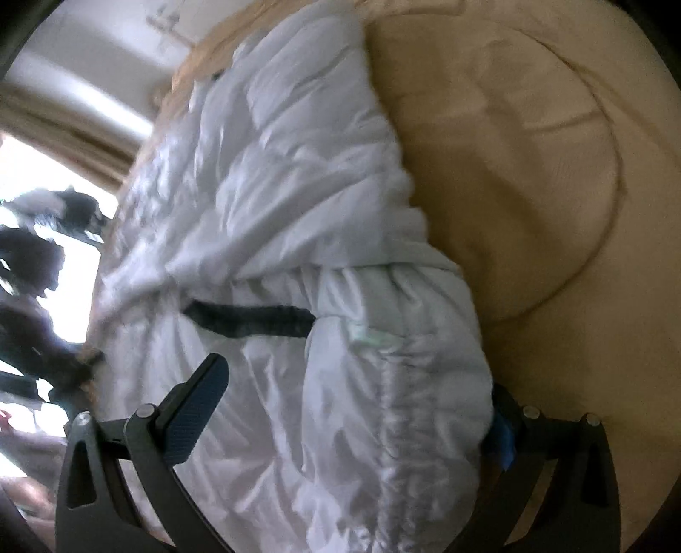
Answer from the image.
[INFO] the surface at column 402, row 355 camera distance: 6.8 cm
[INFO] dist the surface at column 542, row 223 to the surface at column 355, row 399: 9.8 cm
[INFO] spatial distance the surface at column 402, row 355 to the surface at column 346, row 317: 2.2 cm
[INFO] the surface at column 323, row 112 distance from lens: 10.8 cm
[INFO] Distance (the surface at column 487, row 350, the surface at column 330, row 464): 7.0 cm
[INFO] the surface at column 355, row 399 distance from viewpoint: 6.9 cm
